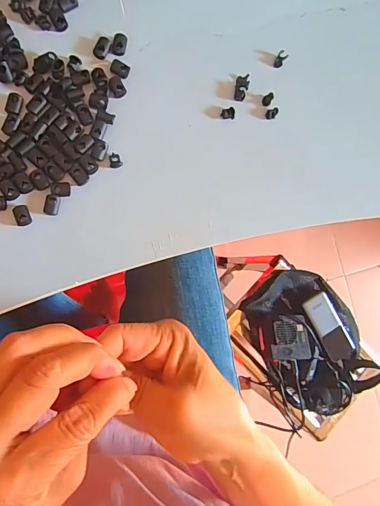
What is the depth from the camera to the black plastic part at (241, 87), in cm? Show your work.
Edges: (244, 75), (240, 101)
Actual span parallel to the image plane ≈ 2.3 cm
Apparent span = sqrt((244 - 240)^2 + (101 - 75)^2) = 26 px
Focal length ≈ 360 px
Distance = focal length * actual span / apparent span = 360 * 2.3 / 26 = 31.8 cm
